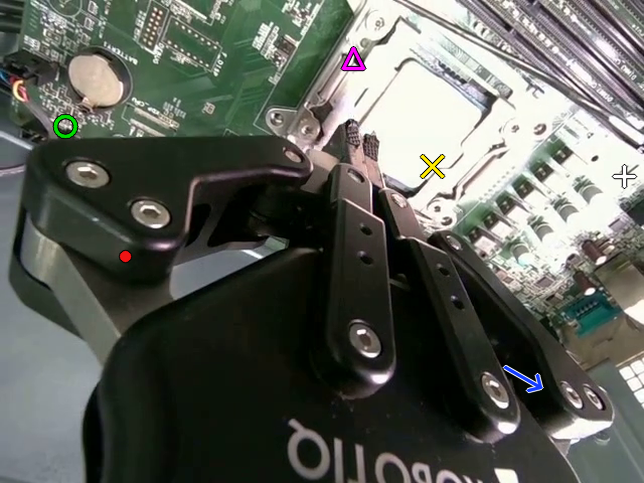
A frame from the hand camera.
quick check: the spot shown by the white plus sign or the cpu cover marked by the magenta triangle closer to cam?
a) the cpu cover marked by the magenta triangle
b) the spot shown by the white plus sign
a) the cpu cover marked by the magenta triangle
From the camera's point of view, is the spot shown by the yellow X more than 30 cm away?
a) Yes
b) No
b) No
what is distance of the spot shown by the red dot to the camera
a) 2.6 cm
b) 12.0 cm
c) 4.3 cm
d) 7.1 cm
d) 7.1 cm
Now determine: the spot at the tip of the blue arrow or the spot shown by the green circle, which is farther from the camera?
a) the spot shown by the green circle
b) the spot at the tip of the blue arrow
a) the spot shown by the green circle
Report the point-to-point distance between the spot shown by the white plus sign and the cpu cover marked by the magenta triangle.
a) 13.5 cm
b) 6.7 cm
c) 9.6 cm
a) 13.5 cm
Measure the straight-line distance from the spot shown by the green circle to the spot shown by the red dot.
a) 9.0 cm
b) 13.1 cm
b) 13.1 cm
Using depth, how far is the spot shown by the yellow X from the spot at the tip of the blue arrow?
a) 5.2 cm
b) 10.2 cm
b) 10.2 cm
